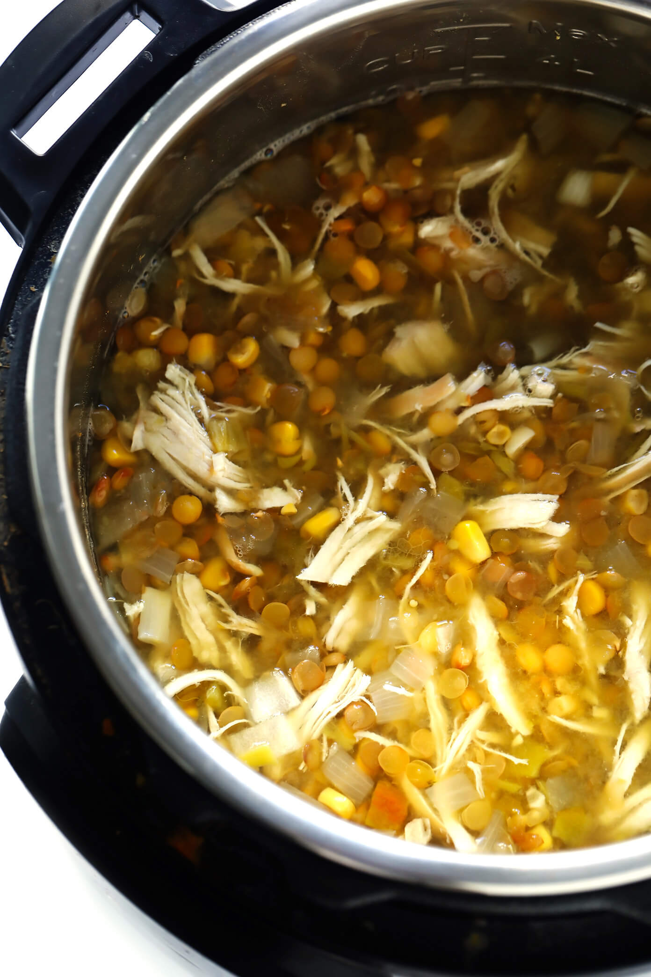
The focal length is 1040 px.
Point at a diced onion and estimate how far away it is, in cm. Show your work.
Pixel: (266, 736)
Edge pixels: (228, 740), (296, 735)
Span in the image = sqrt((296 - 228)^2 + (740 - 735)^2) = 68 px
Real span: about 1.8 cm
Depth = focal length * real span / span in the image = 1040 * 1.8 / 68 = 27.5 cm
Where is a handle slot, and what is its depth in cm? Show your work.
Pixel: (86, 82)
Edge pixels: (25, 145), (148, 18)
Span in the image = sqrt((148 - 25)^2 + (145 - 18)^2) = 177 px
Real span: about 5.1 cm
Depth = focal length * real span / span in the image = 1040 * 5.1 / 177 = 30.0 cm
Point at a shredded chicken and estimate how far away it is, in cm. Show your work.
Pixel: (194, 447)
Edge pixels: (149, 397), (253, 507)
Span in the image = sqrt((253 - 149)^2 + (507 - 397)^2) = 151 px
Real span: about 4.1 cm
Depth = focal length * real span / span in the image = 1040 * 4.1 / 151 = 28.2 cm
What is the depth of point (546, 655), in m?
0.285
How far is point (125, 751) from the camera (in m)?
0.230
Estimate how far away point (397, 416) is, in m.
0.299
